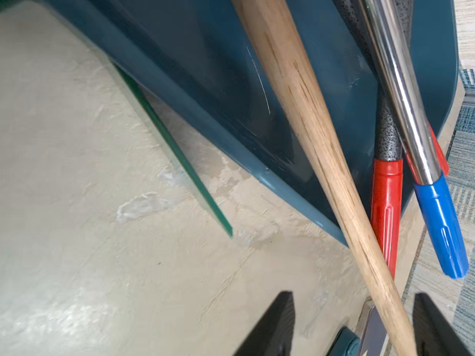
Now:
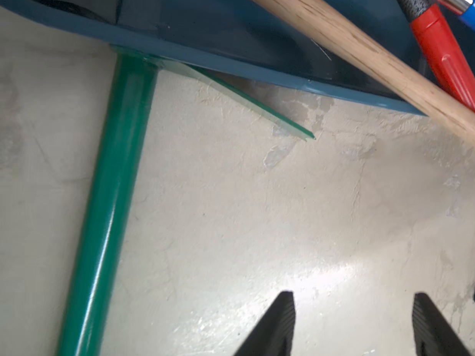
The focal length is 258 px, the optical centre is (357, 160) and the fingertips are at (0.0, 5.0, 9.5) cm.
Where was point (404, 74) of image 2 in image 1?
[356, 208]
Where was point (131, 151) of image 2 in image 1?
out of view
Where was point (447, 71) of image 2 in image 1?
[384, 219]
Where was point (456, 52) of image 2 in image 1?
[398, 208]
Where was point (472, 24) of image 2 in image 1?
[421, 197]
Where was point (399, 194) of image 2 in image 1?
[268, 300]
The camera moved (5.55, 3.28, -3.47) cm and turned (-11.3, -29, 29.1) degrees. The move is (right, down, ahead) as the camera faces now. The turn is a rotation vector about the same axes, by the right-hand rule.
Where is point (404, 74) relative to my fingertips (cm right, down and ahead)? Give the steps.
Match in image 1: (356, 208)
Lens distortion: small
With the camera's turn undone = (356, 208) rotated by (11.3, 29, -29.1) degrees = (506, 118)
Disparity in x = 506 − 404 = 102 px
Pixels from centre = 506 − 357 = 149 px
Depth = (focal length × move right − pixels from centre × move ahead) / disparity = (258 × 5.55 − 149 × (-3.47)) / 102 = (1431.9 − (-517.03)) / 102 = 1948.93 / 102 = 19.1 cm
Right of the camera ≈ 3.5 cm
Down from the camera ≈ -5.9 cm
Offset = (right, down, depth) − fingertips = (3.5, -5.9, 19.1) − (0.0, 5.0, 9.5) = (3.5, -10.9, 9.6) cm
Between the fingers? no
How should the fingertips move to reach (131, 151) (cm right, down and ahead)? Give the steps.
Match in image 1: out of view, so can't triangulate
Depth by eye ≈ 17.4 cm
Right of the camera = (x − centre x) × depth / focal length = (131 − 357) × 17.4 / 258 = -15.2 cm
Down from the camera = (y − centre y) × depth / focal length = (151 − 160) × 17.4 / 258 = -0.6 cm
Offset = (right, down, depth) − fingertips = (-15.2, -0.6, 17.4) − (0.0, 5.0, 9.5) = (-15.2, -5.6, 7.9) cm
Between the fingers? no
